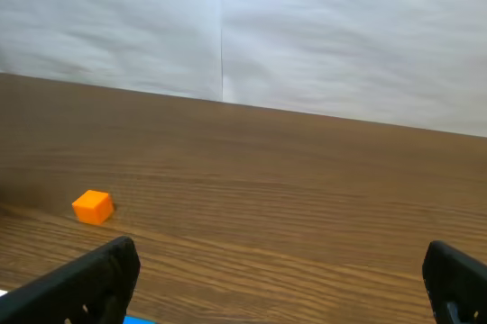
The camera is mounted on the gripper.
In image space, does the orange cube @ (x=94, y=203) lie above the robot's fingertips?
yes

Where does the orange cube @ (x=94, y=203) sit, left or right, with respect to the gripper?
left

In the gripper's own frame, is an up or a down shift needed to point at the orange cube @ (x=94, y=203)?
down

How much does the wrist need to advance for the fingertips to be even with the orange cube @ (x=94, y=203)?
approximately 0.187m

